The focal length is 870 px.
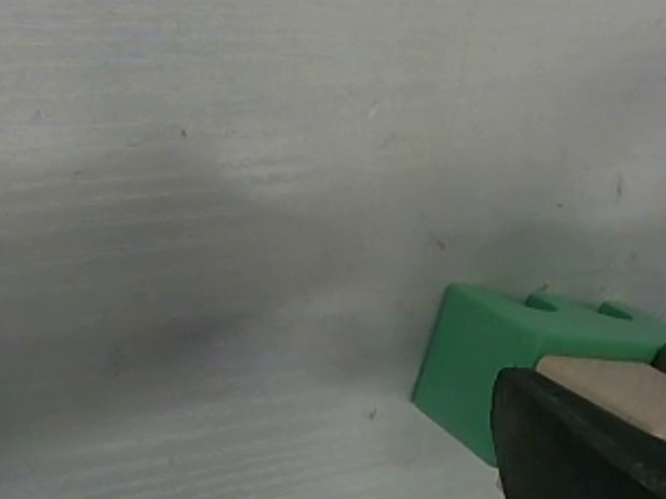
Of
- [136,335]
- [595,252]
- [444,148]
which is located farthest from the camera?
[595,252]

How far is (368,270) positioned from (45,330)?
0.210 feet

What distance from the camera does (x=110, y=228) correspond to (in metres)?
0.14

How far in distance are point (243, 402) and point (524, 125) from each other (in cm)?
8.1

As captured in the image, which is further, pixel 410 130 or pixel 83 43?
pixel 410 130

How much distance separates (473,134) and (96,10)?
79mm

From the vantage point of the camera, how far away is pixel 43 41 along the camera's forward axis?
0.13 metres

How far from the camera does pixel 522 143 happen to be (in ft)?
0.60

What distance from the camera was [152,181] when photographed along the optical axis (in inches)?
5.74

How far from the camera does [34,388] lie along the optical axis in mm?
146

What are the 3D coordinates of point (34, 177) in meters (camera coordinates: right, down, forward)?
(-0.048, -0.012, 0.136)

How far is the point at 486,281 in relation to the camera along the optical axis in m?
0.19

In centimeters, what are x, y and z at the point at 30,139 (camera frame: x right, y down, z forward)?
(-4.7, -1.7, 13.4)

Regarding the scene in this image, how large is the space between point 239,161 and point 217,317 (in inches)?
1.16

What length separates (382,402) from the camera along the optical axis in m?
0.19

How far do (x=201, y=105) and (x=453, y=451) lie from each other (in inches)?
4.09

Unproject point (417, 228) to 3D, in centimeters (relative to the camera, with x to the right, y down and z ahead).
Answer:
(1.7, -0.4, 17.7)

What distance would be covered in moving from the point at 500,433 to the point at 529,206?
59 mm

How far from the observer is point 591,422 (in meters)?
0.11

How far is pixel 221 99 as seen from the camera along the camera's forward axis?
0.485ft

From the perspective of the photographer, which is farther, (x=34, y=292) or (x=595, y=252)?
(x=595, y=252)

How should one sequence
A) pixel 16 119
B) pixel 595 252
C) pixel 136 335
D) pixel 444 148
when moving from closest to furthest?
pixel 16 119, pixel 136 335, pixel 444 148, pixel 595 252

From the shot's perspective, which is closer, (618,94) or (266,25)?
(266,25)
